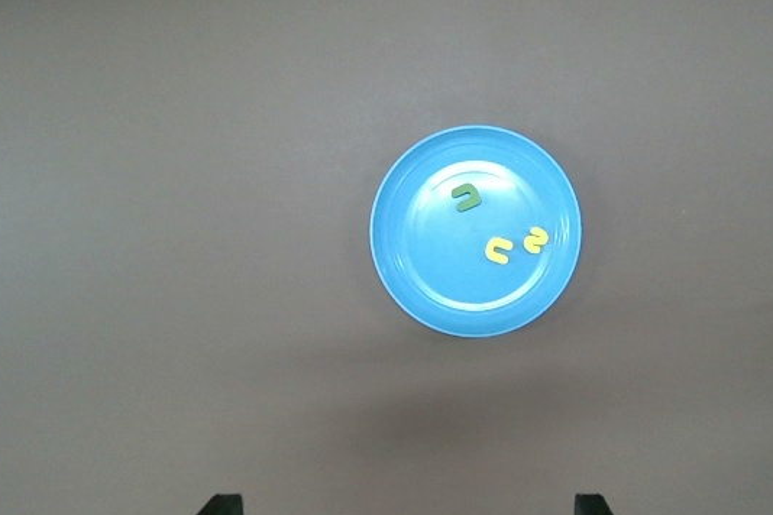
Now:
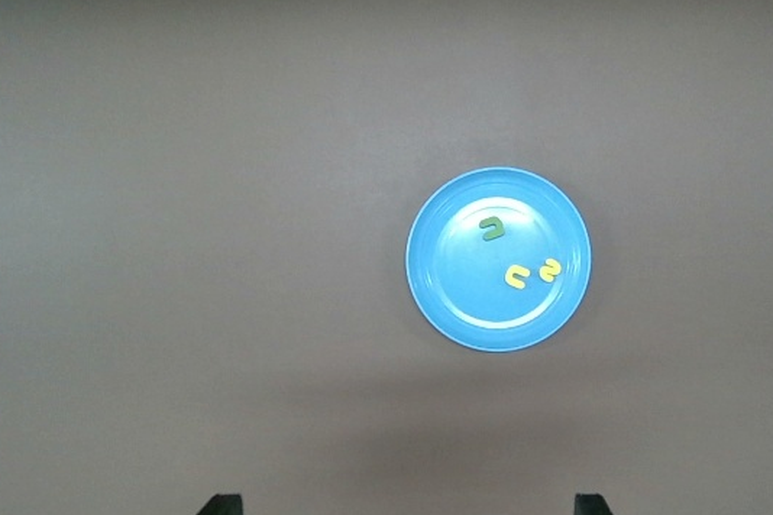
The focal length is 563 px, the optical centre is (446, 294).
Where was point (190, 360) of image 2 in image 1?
[142, 370]
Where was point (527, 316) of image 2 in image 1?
[513, 294]
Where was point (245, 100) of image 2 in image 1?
[171, 70]
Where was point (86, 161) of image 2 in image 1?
out of view
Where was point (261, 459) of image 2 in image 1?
[232, 471]
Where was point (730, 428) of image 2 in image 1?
[748, 402]
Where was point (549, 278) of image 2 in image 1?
[535, 249]
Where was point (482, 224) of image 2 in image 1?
[455, 194]
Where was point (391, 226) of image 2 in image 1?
[352, 203]
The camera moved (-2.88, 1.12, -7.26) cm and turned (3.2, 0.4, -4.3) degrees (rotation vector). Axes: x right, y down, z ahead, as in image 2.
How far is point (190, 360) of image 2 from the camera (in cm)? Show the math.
Match in image 1: (142, 370)
Lens distortion: small
With the camera's turn undone = (142, 370) rotated by (-3.2, -0.4, 4.3) degrees = (128, 379)
Parallax in x = 128 - 190 = -62 px
Pixels from centre = 128 - 446 = -318 px
Depth = (focal length · move right - pixels from centre · move ahead) / parallax = (563 · (-2.88) - (-318) · (-7.26)) / (-62) = (-1621.44 - 2308.68) / (-62) = -3930.12 / (-62) = 63.4 cm
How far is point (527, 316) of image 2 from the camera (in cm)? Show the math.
Match in image 1: (513, 294)
Lens distortion: small
With the camera's turn undone = (513, 294) rotated by (-3.2, -0.4, 4.3) degrees = (508, 330)
Parallax in x = 508 - 527 = -19 px
Pixels from centre = 508 - 446 = 62 px
Depth = (focal length · move right - pixels from centre · move ahead) / parallax = (563 · (-2.88) - 62 · (-7.26)) / (-19) = (-1621.44 - (-450.12)) / (-19) = -1171.32 / (-19) = 61.6 cm
